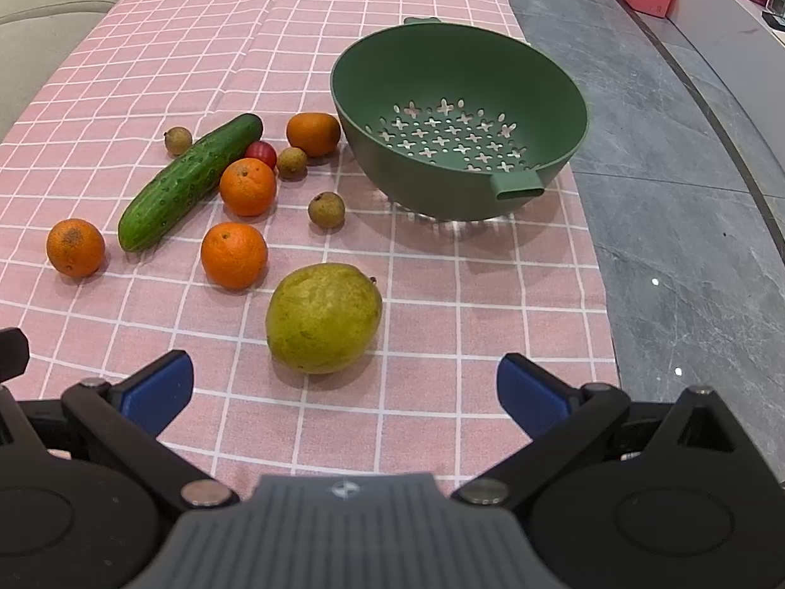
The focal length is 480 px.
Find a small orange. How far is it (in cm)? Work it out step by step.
Position in the image: (246, 182)
Edges: (228, 166), (269, 207)
Size in the image = √((269 − 228)² + (207 − 166)²) = 58 px
Physical size ≈ 4.3 cm
Depth = focal length × physical size ÷ size in the image = 480 × 4.3 ÷ 58 = 35.6 cm
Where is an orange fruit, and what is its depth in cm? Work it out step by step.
Position in the image: (232, 253)
Edges: (200, 253), (267, 258)
Size in the image = √((267 − 200)² + (258 − 253)²) = 67 px
Physical size ≈ 4.5 cm
Depth = focal length × physical size ÷ size in the image = 480 × 4.5 ÷ 67 = 32.2 cm
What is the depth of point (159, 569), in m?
0.040
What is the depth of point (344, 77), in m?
0.348
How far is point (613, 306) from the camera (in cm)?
74.9
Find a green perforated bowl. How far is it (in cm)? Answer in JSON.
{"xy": [460, 122], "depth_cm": 41.6}
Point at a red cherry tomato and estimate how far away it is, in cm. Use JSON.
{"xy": [260, 150], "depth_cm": 37.0}
